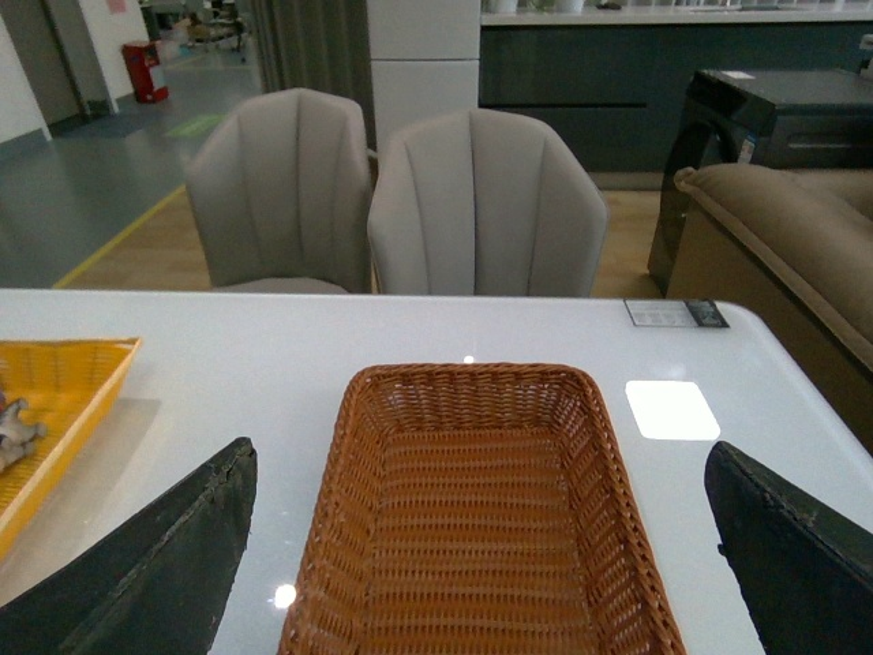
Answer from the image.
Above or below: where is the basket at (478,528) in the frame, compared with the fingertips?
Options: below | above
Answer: below
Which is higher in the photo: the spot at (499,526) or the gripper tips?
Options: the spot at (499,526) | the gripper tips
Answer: the gripper tips
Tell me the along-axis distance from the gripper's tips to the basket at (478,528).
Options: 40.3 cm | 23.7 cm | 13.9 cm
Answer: 23.7 cm
